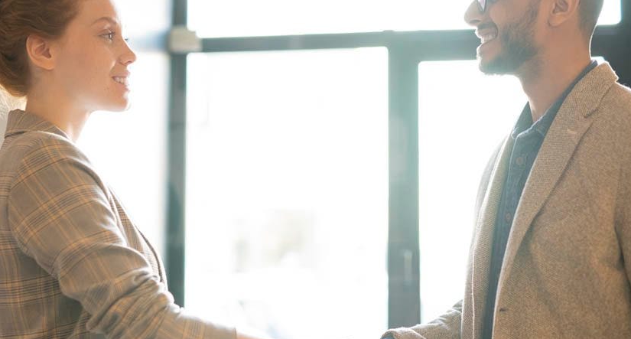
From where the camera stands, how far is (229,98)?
10.2 ft

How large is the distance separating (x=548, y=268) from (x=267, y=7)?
2.13 m

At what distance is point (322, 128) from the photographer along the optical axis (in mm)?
3039

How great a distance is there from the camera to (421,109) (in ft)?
9.60

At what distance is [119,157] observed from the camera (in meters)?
2.63

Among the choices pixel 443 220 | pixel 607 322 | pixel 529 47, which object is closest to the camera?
pixel 607 322

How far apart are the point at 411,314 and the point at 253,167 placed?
36.7 inches

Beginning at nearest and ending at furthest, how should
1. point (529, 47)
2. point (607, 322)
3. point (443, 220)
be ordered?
point (607, 322), point (529, 47), point (443, 220)

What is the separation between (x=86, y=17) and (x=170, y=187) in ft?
5.75

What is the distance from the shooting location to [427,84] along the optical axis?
115 inches

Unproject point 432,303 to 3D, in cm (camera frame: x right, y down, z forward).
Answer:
(49, 56, 291)

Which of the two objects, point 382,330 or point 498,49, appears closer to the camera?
point 498,49

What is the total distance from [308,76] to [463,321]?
1715 millimetres

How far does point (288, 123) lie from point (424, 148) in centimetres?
61

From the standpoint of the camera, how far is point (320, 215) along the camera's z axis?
303cm

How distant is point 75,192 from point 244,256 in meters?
1.93

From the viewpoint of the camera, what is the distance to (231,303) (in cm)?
310

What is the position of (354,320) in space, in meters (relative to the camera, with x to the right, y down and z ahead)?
(0.17, 0.65, 2.99)

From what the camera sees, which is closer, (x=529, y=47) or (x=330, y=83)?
(x=529, y=47)

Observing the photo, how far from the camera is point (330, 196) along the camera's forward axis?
3.02m

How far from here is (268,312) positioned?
3051mm

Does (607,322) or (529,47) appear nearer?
(607,322)

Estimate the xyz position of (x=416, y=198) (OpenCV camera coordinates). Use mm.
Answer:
(424, 122, 2901)
